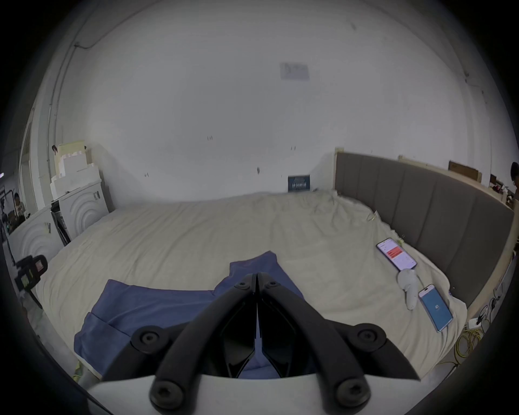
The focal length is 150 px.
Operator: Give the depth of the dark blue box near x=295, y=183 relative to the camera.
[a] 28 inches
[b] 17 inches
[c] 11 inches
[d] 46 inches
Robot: d
